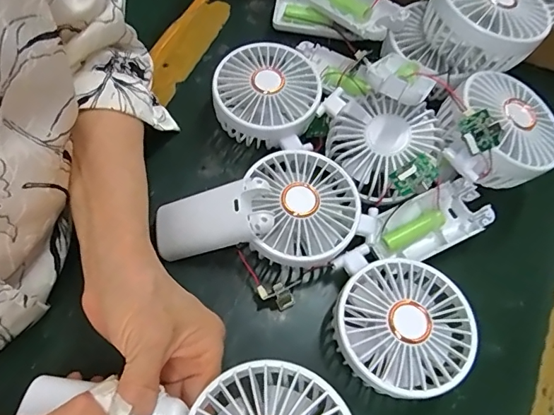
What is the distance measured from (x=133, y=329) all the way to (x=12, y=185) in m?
0.102

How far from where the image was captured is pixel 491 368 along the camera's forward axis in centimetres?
33.5

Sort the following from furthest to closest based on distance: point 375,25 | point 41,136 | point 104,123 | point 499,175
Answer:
point 375,25 → point 499,175 → point 104,123 → point 41,136

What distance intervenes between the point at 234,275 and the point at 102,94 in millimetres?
163

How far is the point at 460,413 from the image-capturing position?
1.049 feet

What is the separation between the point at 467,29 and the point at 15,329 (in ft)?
1.241

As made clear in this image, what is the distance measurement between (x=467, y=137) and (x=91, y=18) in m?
0.264

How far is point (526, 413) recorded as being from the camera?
0.323 m

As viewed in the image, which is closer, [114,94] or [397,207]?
[114,94]

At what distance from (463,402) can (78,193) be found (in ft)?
0.972

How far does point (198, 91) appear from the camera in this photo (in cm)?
41.2

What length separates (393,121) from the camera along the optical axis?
1.163 ft

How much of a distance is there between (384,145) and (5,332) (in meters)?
0.288

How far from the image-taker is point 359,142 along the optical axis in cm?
35.6

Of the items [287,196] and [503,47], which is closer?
[287,196]

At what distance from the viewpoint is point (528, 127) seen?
351 millimetres

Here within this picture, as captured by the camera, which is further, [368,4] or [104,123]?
[368,4]

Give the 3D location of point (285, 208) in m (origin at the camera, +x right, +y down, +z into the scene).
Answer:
(0.005, 0.001, 0.320)

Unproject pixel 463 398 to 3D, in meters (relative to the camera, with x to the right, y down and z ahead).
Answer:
(0.125, 0.131, 0.325)

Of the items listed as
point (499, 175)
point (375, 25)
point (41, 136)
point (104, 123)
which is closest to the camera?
point (41, 136)

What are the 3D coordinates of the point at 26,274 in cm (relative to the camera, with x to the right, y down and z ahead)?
(-16.3, 4.4, 27.9)

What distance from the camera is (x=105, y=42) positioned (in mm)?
304

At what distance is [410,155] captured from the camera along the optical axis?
1.129 ft
